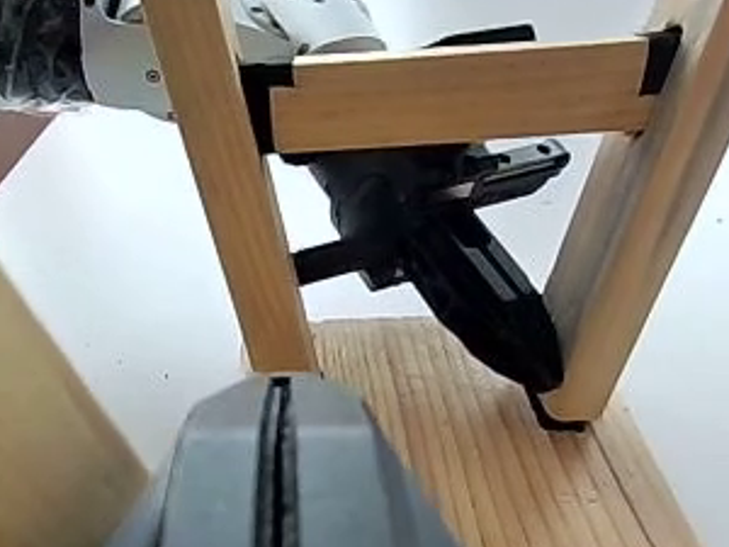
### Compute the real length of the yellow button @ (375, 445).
I can't tell, because I don't see any yellow button.

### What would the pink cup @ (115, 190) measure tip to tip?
I'd need a view that shows the pink cup, and this one doesn't.

